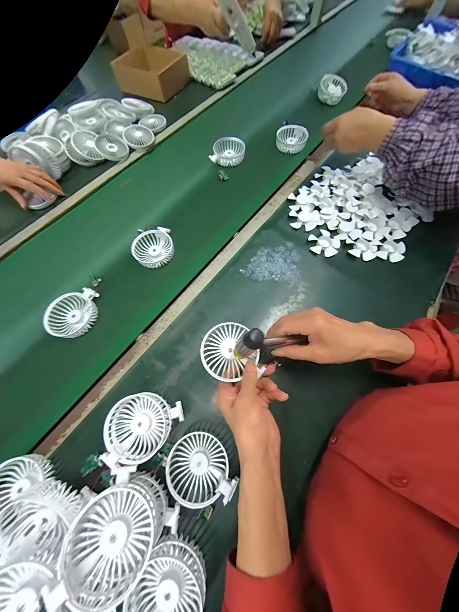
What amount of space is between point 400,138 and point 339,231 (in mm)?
190

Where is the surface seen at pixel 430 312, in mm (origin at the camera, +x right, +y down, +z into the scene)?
(411, 13, 412)

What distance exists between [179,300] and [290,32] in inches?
48.49

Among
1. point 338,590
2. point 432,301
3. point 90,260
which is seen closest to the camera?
point 338,590

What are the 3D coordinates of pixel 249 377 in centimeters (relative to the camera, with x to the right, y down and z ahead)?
(2.8, 10.2, 28.6)

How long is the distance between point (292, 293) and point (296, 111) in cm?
77.3

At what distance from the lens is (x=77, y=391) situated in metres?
0.511

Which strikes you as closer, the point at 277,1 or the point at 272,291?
the point at 272,291

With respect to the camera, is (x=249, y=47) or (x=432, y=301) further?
(x=249, y=47)

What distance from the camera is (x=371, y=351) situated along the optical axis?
262 millimetres

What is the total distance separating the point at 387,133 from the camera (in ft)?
1.360

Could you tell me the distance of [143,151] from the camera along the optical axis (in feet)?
1.956

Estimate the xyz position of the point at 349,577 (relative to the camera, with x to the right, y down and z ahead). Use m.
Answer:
(0.110, 0.250, 0.186)

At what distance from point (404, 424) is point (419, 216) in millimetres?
496

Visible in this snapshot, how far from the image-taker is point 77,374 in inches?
20.50

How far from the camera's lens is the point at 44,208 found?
1.725ft

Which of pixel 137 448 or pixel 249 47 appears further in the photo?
pixel 249 47

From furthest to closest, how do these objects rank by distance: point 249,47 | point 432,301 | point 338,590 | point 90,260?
1. point 249,47
2. point 90,260
3. point 432,301
4. point 338,590

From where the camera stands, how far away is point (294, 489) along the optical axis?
302mm

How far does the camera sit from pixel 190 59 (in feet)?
2.586

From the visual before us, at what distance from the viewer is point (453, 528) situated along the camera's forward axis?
159 millimetres

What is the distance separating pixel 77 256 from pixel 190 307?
39.9 cm

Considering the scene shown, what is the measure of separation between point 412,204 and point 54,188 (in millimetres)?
895
